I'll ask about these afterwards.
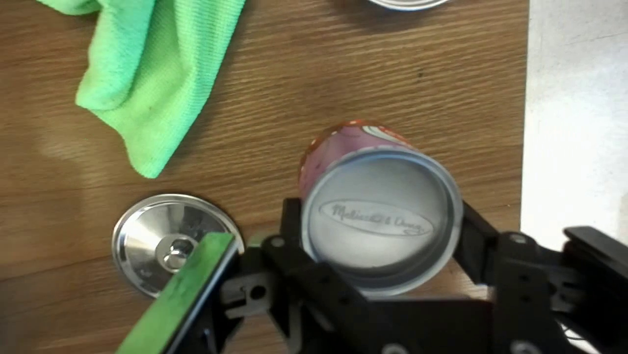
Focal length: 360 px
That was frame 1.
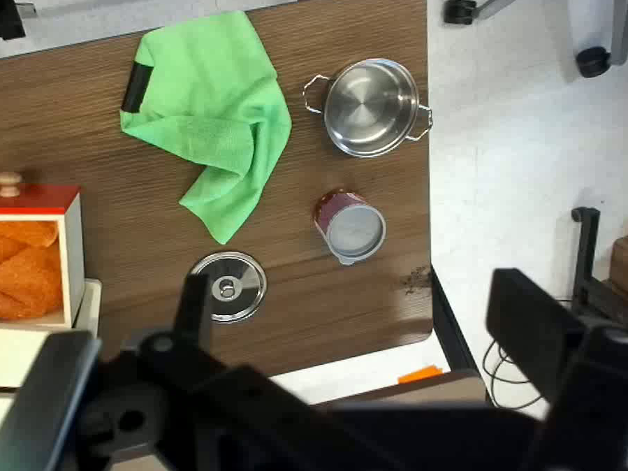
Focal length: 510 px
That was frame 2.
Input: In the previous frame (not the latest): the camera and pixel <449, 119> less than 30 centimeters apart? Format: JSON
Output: {"value": true}
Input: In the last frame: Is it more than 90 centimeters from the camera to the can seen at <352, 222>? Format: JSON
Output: {"value": false}
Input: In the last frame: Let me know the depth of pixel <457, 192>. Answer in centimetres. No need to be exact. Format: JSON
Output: {"value_cm": 140}
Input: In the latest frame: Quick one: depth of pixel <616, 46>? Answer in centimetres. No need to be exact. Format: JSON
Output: {"value_cm": 126}
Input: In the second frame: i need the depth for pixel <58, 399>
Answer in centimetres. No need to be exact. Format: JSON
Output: {"value_cm": 9}
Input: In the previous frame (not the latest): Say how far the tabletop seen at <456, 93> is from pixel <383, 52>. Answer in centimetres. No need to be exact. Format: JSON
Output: {"value_cm": 6}
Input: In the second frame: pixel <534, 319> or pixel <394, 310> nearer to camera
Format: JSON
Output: {"value": "pixel <534, 319>"}
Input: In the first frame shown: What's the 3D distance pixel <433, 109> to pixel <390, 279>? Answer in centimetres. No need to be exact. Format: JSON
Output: {"value_cm": 13}
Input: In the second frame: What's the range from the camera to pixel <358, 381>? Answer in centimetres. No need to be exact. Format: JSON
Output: {"value_cm": 158}
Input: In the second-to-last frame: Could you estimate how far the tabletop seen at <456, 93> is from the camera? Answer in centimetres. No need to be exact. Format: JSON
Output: {"value_cm": 24}
